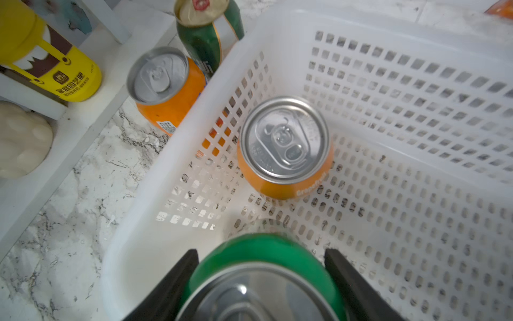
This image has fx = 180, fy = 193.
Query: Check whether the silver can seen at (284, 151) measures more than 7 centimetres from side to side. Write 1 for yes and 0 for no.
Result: 0
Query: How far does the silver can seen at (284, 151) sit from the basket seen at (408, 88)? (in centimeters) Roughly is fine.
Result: 14 centimetres
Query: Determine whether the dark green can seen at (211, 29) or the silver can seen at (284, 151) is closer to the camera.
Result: The silver can
